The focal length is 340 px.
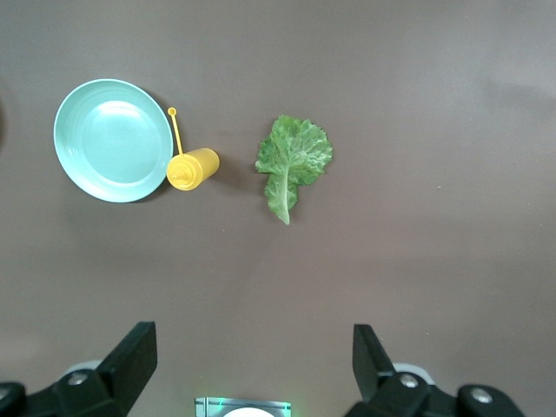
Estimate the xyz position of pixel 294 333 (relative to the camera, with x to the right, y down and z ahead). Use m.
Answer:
(0.027, 0.236, 0.644)

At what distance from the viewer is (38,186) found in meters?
0.595

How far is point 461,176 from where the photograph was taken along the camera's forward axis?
22.22 inches

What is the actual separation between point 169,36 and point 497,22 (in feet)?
1.666

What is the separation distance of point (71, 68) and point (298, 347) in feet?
2.080

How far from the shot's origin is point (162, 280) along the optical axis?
2.060 feet

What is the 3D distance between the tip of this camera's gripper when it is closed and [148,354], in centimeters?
5.0

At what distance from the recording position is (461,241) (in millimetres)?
591

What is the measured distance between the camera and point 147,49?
535mm

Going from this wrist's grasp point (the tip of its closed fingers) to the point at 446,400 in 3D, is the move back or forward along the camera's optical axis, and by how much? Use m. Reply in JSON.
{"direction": "back", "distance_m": 0.062}

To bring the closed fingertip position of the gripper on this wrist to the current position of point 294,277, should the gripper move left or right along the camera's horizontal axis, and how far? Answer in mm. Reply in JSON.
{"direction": "right", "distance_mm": 36}

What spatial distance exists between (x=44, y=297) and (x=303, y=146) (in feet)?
1.880

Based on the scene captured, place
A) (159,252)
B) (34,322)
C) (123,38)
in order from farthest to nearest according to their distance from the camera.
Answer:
(34,322) → (159,252) → (123,38)

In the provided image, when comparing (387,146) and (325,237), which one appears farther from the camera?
(325,237)

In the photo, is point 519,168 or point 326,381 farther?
point 326,381

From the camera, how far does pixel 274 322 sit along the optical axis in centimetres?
64.0

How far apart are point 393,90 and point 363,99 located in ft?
0.163

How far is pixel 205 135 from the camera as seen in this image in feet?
1.850

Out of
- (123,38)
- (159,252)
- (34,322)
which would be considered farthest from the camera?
(34,322)

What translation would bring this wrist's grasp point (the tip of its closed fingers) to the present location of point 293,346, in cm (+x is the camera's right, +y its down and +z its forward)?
(3.6, 20.5, 48.7)

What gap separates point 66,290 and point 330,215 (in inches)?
20.53

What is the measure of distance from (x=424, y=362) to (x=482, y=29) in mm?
592

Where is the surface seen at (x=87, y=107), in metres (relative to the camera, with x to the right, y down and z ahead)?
(-0.317, -0.169, 0.549)

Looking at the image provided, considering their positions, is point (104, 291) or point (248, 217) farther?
point (104, 291)

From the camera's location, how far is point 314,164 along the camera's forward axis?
0.554m

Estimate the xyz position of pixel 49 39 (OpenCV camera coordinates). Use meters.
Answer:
(-0.371, -0.275, 0.537)

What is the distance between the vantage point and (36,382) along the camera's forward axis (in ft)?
2.263
